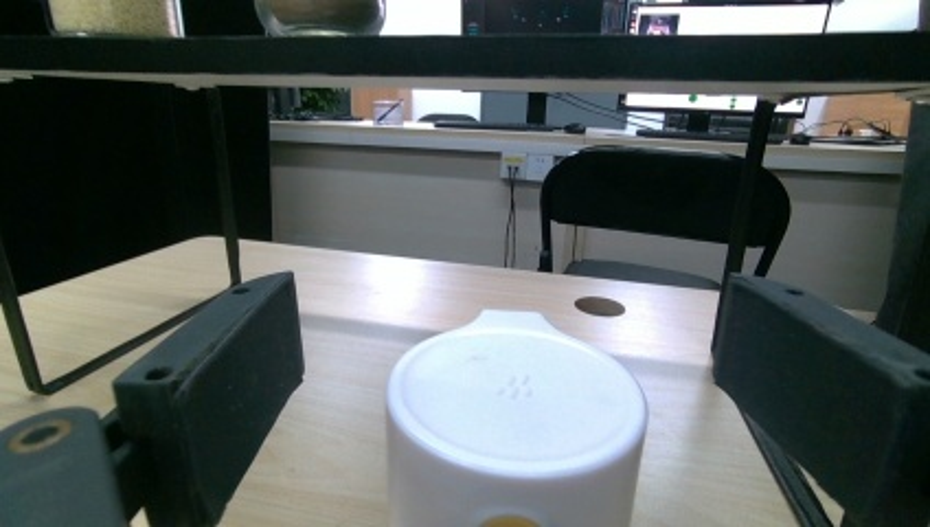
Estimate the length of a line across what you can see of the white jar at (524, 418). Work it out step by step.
Real size ≈ 5.4 cm
Edges: (387, 418), (645, 418)
Size in pixels = 645 - 387 = 258 px
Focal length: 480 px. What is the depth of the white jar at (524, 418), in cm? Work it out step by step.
Distance from the camera = focal length * real size / size in pixels = 480 * 5.4 / 258 = 10.0 cm
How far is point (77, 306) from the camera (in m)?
0.443
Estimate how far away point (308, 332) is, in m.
0.409
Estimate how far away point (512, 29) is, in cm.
175.7
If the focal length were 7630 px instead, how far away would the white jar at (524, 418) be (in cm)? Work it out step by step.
Distance from the camera = focal length * real size / size in pixels = 7630 * 5.4 / 258 = 159.7 cm
